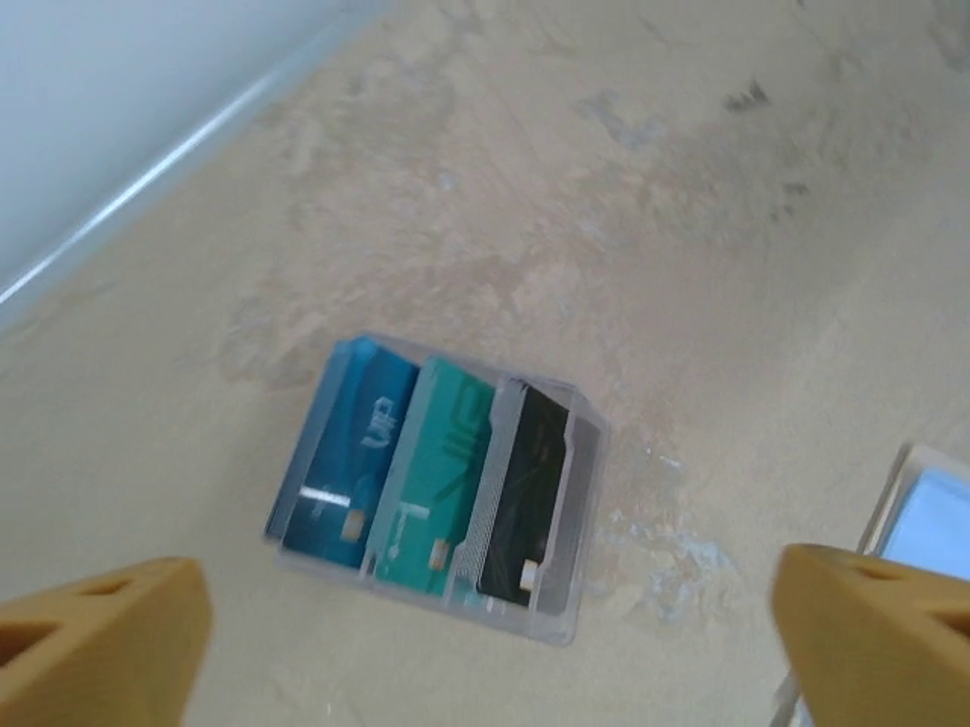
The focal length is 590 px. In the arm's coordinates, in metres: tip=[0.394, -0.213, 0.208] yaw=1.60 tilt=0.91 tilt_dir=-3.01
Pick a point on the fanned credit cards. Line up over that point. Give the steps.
Fanned credit cards: at (432, 485)
Going straight down, the gripper lands at: (531, 617)
Offset right in the image ≈ -0.038 m
Offset up in the image ≈ 0.049 m
Image right, in the arm's axes = (cos(yaw), sin(yaw)) = (cos(1.60), sin(1.60)) = (-0.029, 1.000)
Image up, in the arm's axes = (-sin(yaw), cos(yaw)) = (-1.000, -0.029)
Move = offset right × image right + offset up × image up = -0.038 × (-0.029, 1.000) + 0.049 × (-1.000, -0.029) = (-0.048, -0.039) m
New position = tip + move = (0.394, -0.213) + (-0.048, -0.039) = (0.346, -0.252) m
Length of the move = √((-0.048)² + (-0.039)²) = 0.062 m
Lined up before moving (within 0.02 m)? 0.062 ≥ 0.02, so no
